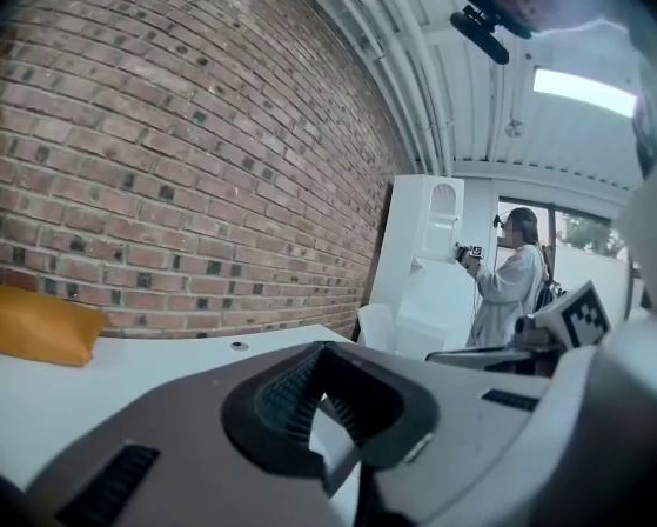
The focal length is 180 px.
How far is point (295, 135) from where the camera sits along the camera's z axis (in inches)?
23.72

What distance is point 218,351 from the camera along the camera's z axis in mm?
441

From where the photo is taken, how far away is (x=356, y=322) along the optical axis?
1405 millimetres

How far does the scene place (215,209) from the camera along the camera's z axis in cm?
44.9

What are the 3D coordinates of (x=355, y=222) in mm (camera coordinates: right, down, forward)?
(170, -253, 1086)

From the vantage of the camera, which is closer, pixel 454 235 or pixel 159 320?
pixel 159 320

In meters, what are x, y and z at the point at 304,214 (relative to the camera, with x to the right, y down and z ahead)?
(-0.100, -0.210, 0.737)

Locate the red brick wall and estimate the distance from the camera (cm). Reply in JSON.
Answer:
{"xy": [175, 132], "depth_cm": 30.0}

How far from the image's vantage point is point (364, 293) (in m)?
1.405

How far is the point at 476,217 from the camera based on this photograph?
192.5 centimetres

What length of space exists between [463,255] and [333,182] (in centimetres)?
92.7

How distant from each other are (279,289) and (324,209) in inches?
17.01

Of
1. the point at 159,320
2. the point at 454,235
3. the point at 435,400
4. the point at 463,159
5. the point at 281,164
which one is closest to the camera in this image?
the point at 435,400

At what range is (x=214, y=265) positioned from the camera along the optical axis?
1.577 feet

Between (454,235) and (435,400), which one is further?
(454,235)

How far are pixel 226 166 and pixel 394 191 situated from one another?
1.261m

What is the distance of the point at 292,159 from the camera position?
62.1 centimetres

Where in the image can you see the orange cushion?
(22, 324)

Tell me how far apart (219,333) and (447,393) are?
66.3 cm
